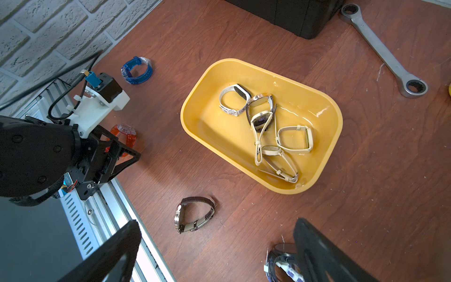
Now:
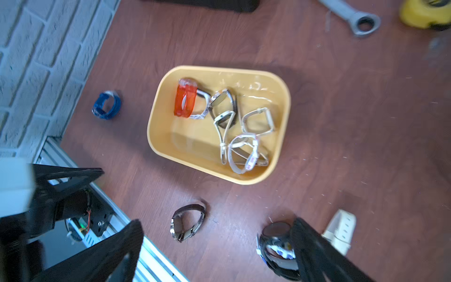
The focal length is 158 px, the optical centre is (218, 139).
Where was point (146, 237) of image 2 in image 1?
[138, 218]
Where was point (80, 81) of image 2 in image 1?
[112, 39]
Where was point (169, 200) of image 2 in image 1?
[176, 186]
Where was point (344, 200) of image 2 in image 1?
[363, 241]
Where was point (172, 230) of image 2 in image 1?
[176, 219]
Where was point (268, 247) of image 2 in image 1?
[277, 265]
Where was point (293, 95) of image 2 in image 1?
hidden
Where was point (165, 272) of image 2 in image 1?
[148, 262]
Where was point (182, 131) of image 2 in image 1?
[210, 123]
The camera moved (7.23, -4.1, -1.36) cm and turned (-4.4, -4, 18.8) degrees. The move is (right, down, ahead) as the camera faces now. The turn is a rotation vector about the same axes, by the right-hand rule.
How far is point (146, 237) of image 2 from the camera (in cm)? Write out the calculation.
Match in image 1: (138, 218)
Lens distortion: small, but non-square pixels can throw off triangulation
Estimated depth: about 34.7 cm
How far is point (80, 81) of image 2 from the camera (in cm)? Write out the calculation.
Match in image 1: (112, 39)
Lens distortion: small, but non-square pixels can throw off triangulation
Estimated depth: about 56.0 cm
